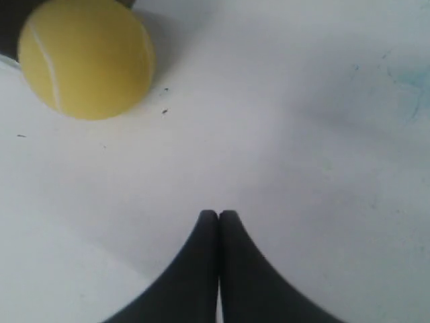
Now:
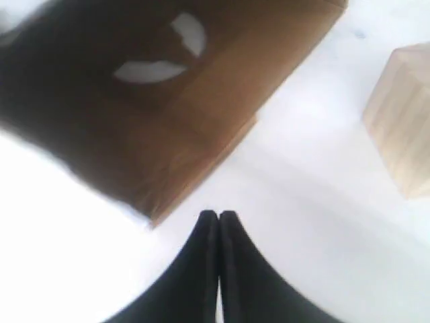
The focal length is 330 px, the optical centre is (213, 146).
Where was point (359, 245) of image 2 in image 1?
[262, 37]
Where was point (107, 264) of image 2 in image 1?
[37, 126]
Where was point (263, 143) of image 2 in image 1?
out of view
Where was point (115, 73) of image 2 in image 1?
out of view
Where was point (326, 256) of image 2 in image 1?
[231, 57]
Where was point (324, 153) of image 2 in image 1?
out of view
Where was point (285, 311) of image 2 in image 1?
on the gripper
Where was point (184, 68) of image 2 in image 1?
out of view
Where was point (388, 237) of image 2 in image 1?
[289, 19]
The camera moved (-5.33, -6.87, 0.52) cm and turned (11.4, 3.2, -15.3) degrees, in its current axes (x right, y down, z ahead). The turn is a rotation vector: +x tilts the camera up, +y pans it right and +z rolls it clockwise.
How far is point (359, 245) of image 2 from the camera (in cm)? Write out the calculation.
Match in image 1: (262, 37)
Lens distortion: small
Corrected for the turn = (262, 37) rotated by (-11.4, -3.2, 15.3) degrees = (259, 119)
Disparity in y = 119 - 245 = -126 px
Pixels from centre = 119 - 146 = -27 px
Depth = (focal length * move down - pixels from centre * move ahead) / disparity = (330 * (-6.87) - (-27) * 0.52) / (-126) = (-2267.1 - (-14.04)) / (-126) = -2253.06 / (-126) = 17.9 cm
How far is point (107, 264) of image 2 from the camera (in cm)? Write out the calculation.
Match in image 1: (37, 126)
Lens distortion: small
Corrected for the turn = (37, 126) rotated by (-11.4, -3.2, 15.3) degrees = (17, 142)
Disparity in y = 142 - 264 = -122 px
Pixels from centre = 142 - 146 = -4 px
Depth = (focal length * move down - pixels from centre * move ahead) / disparity = (330 * (-6.87) - (-4) * 0.52) / (-122) = (-2267.1 - (-2.08)) / (-122) = -2265.02 / (-122) = 18.6 cm
